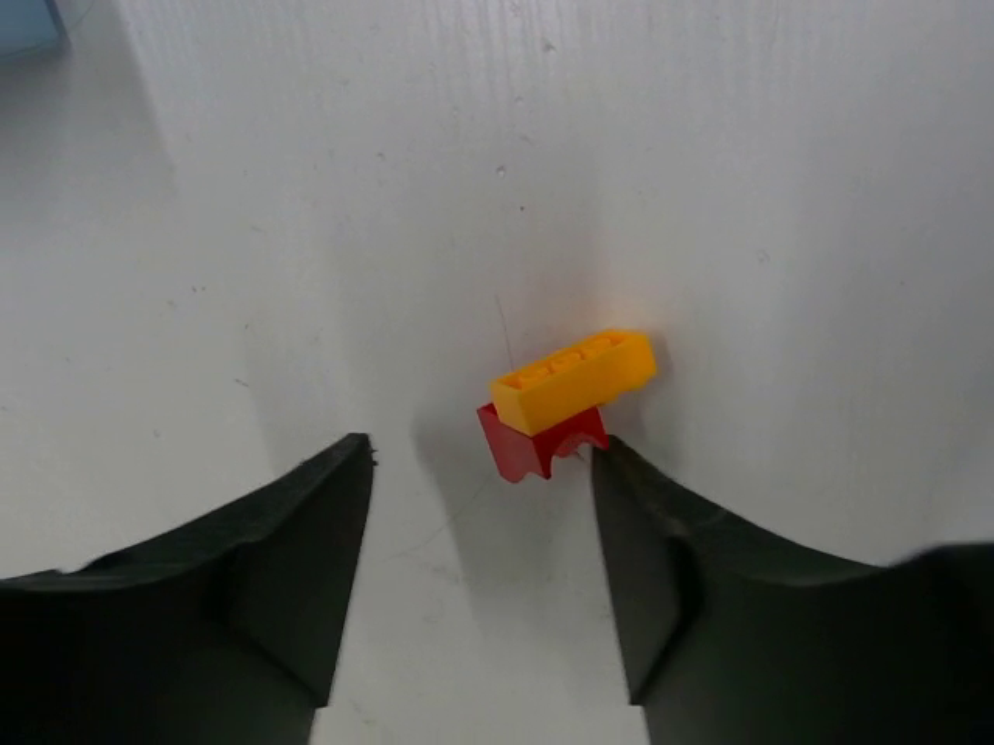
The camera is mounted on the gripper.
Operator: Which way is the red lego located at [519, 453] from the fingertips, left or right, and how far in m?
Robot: Right 0.010 meters
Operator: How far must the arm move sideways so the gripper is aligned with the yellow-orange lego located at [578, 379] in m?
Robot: Right 0.022 meters
